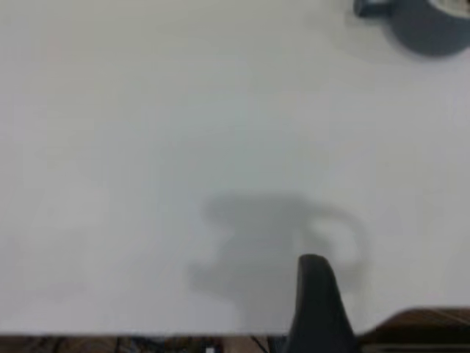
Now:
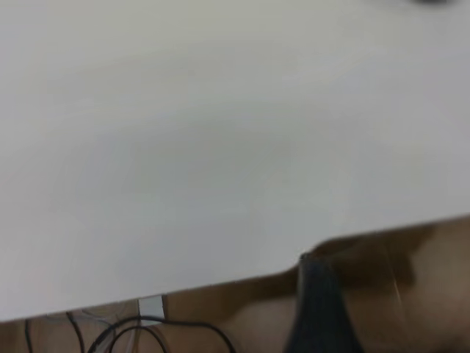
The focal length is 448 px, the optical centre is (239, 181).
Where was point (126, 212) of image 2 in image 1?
[201, 240]
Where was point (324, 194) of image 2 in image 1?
[417, 254]
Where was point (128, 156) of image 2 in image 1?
[208, 178]
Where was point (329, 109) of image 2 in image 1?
[441, 154]
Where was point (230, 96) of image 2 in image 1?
[327, 122]
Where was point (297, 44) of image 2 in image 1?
[417, 64]
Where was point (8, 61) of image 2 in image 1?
[90, 51]
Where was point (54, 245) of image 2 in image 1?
[129, 262]
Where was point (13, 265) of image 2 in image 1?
[90, 276]
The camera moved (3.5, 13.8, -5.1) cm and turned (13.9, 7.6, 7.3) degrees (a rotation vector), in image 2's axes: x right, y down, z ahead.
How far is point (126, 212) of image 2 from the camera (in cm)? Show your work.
Match in image 1: (201, 240)
Lens distortion: small
Corrected for the turn = (201, 240) rotated by (-13.9, -7.6, -7.3) degrees = (151, 368)
Shift in y = 368 - 212 = 156 px
Pixels from centre = 368 - 181 = 187 px
Depth = (focal length * move down - pixels from centre * move ahead) / shift = (448 * 13.8 - 187 * (-5.1)) / 156 = (6182.4 - (-953.7)) / 156 = 7136.1 / 156 = 45.7 cm
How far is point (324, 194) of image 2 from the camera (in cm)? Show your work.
Match in image 1: (417, 254)
Lens distortion: small
Corrected for the turn = (417, 254) rotated by (-13.9, -7.6, -7.3) degrees = (375, 345)
Shift in y = 345 - 194 = 151 px
Pixels from centre = 345 - 181 = 164 px
Depth = (focal length * move down - pixels from centre * move ahead) / shift = (448 * 13.8 - 164 * (-5.1)) / 151 = (6182.4 - (-836.4)) / 151 = 7018.8 / 151 = 46.5 cm
